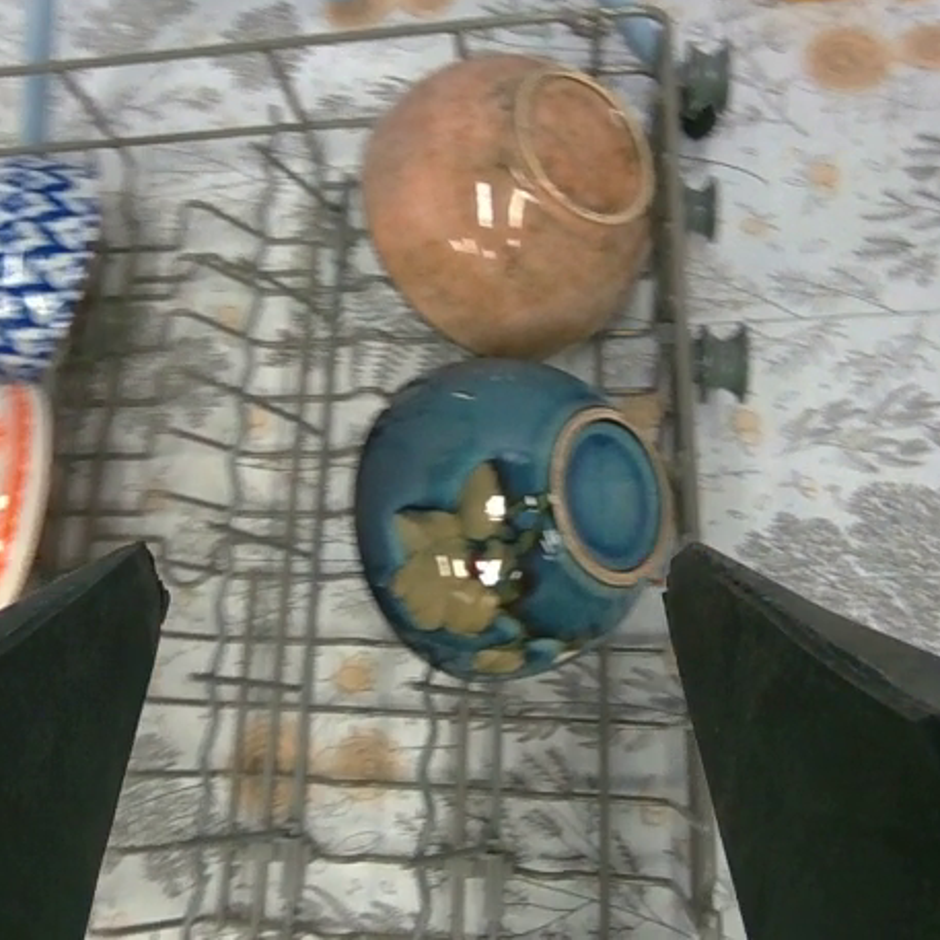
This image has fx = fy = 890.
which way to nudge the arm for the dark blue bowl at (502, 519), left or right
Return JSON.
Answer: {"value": "right"}
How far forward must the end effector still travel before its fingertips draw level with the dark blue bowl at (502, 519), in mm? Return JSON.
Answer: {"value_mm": 84}
